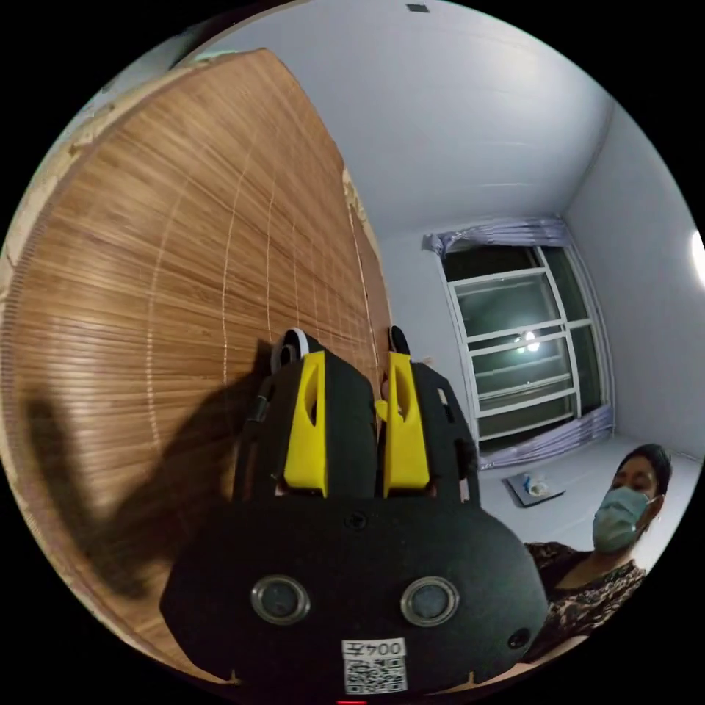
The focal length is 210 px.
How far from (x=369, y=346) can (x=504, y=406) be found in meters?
2.470

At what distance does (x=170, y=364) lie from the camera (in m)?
0.125

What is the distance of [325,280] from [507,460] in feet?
9.189

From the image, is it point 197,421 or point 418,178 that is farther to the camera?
point 418,178

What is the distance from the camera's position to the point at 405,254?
2612 mm

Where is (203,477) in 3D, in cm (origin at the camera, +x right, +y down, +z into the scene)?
(-13.0, 10.1, 13.1)

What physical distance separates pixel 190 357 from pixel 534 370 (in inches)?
127.01

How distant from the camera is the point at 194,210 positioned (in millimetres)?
140

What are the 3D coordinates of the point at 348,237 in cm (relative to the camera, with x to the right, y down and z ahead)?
(-2.5, -50.5, 77.0)

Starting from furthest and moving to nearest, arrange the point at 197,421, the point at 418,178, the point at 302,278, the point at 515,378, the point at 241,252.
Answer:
the point at 515,378
the point at 418,178
the point at 302,278
the point at 241,252
the point at 197,421

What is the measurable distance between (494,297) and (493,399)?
4.428ft

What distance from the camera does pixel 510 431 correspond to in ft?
7.154

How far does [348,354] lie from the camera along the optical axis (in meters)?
0.550

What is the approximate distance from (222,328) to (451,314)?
265.3 centimetres

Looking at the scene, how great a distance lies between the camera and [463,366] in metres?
2.341

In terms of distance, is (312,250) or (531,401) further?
(531,401)

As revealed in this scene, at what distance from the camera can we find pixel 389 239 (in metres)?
2.686

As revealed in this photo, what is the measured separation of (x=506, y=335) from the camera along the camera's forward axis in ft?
7.399

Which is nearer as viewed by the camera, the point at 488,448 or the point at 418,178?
the point at 418,178

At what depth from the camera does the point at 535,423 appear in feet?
6.769

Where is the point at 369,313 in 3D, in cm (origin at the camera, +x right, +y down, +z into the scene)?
(6.7, -20.2, 88.1)

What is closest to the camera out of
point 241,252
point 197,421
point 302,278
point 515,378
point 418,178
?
point 197,421

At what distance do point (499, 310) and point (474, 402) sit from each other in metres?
1.270
